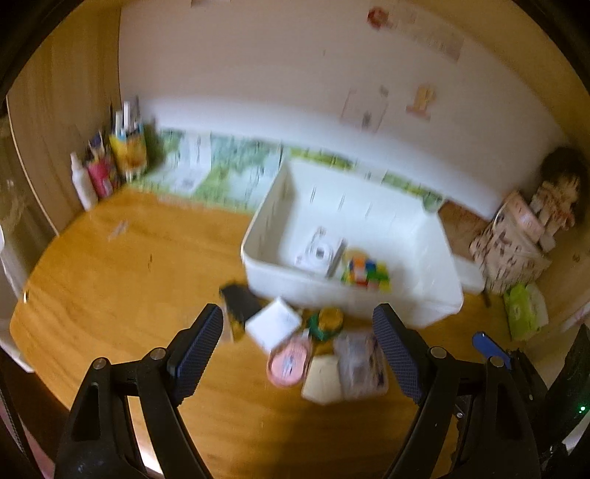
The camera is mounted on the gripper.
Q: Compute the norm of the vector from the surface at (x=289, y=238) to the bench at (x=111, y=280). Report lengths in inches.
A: 12.5 inches or so.
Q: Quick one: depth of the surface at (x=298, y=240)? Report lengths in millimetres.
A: It's about 391 millimetres away.
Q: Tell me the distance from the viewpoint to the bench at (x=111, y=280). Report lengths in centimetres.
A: 27.5 centimetres from the camera.
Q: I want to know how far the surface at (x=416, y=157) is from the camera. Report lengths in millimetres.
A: That's 371 millimetres.
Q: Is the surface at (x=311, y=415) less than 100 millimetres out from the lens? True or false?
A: False
